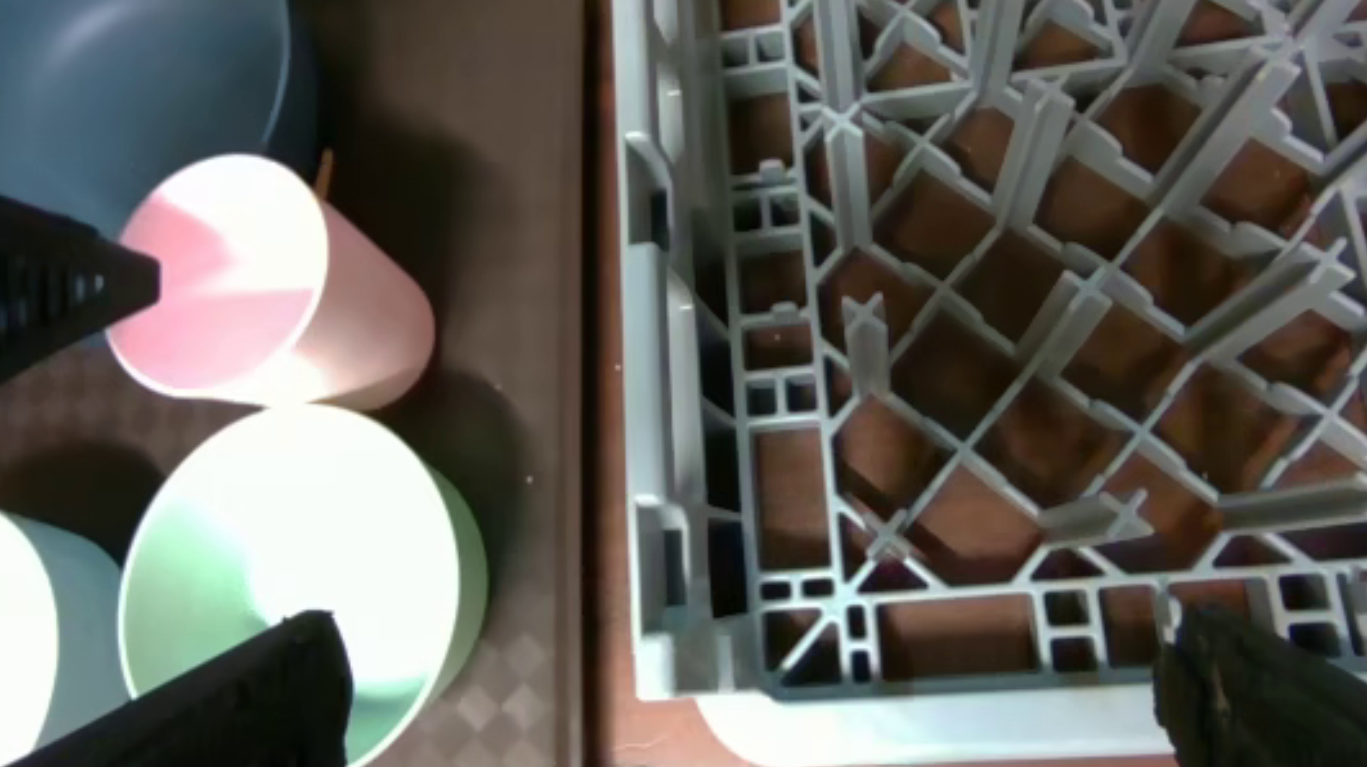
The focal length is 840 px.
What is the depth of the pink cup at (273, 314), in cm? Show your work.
Actual size ≈ 7.4 cm
Edges: (265, 405), (287, 169)
Apparent size = √((287 - 265)² + (405 - 169)²) = 237 px
Distance = focal length × actual size / apparent size = 840 × 7.4 / 237 = 26.2 cm
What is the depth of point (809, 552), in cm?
28.2
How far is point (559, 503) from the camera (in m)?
0.301
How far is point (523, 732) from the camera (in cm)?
28.6
